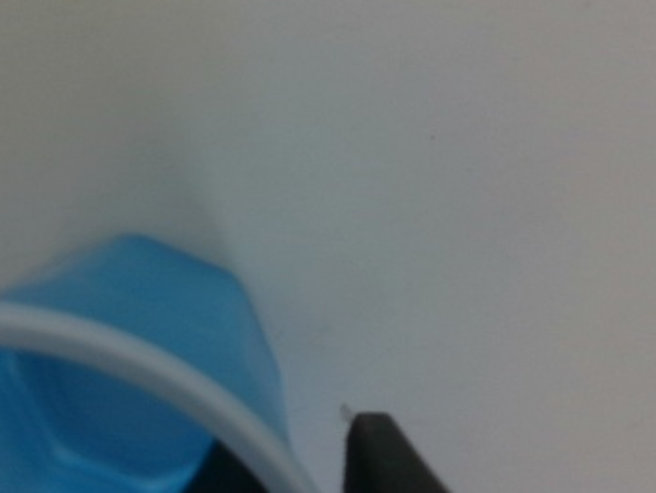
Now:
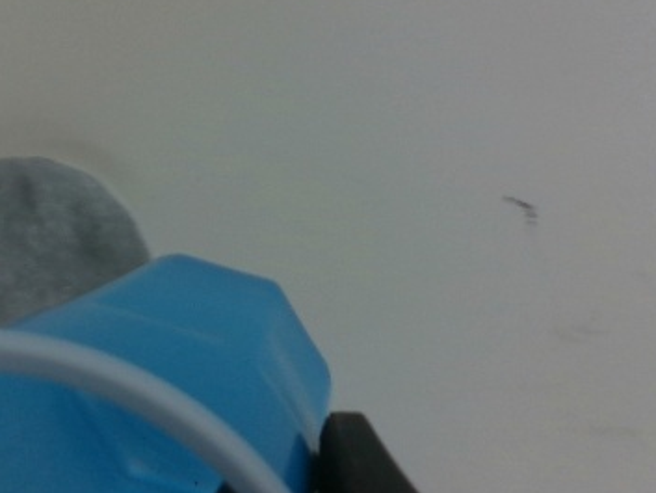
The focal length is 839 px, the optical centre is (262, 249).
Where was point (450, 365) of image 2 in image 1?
out of view
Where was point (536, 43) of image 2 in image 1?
out of view
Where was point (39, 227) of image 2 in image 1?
out of view
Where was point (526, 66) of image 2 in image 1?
out of view
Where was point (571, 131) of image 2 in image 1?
out of view
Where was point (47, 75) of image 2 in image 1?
out of view
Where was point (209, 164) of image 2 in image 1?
out of view
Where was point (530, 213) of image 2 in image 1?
out of view
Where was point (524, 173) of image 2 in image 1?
out of view
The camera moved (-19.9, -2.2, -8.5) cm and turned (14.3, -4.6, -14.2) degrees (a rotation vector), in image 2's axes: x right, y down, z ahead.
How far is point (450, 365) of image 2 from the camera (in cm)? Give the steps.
In image 1: out of view, so can't triangulate
Estimated depth: about 26.8 cm
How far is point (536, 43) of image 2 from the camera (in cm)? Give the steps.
In image 1: out of view, so can't triangulate
Estimated depth: about 26.8 cm
